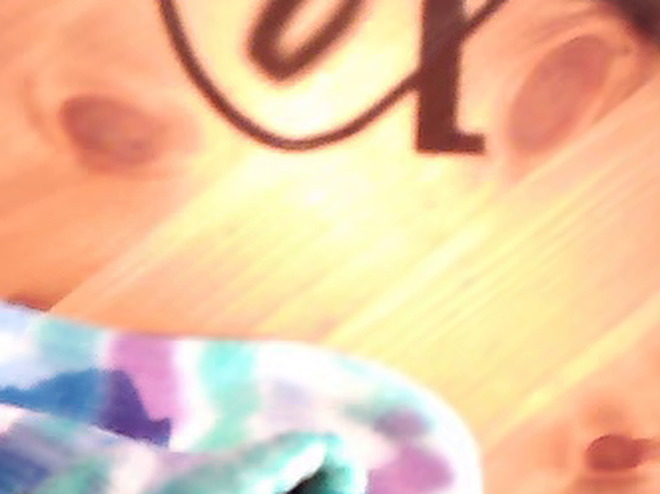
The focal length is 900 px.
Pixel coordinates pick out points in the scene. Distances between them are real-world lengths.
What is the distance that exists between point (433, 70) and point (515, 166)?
0.032 m

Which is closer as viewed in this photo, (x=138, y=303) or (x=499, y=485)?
(x=138, y=303)

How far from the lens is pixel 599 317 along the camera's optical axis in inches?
9.40

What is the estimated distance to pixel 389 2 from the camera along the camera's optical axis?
0.221m

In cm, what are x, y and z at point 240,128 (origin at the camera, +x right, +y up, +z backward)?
(-2.1, 2.8, -21.4)

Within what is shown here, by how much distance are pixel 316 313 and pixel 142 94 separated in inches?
2.58

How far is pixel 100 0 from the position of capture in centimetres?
20.5

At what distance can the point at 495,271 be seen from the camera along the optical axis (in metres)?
0.231

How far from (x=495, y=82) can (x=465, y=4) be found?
2.0cm

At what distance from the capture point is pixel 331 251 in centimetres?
22.0

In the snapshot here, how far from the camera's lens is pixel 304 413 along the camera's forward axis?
21.1 centimetres

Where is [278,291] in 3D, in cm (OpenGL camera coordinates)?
(-1.3, -1.1, -21.8)

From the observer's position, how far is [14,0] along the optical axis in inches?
7.89

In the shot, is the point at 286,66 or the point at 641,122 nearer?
the point at 286,66

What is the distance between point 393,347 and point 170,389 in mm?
58

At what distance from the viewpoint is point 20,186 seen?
0.664 feet

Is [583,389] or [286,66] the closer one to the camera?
[286,66]

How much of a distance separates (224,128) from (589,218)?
0.096m

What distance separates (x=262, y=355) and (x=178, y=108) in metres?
0.061

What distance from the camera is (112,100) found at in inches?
8.13

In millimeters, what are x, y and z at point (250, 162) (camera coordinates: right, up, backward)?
(-19, 20, -215)
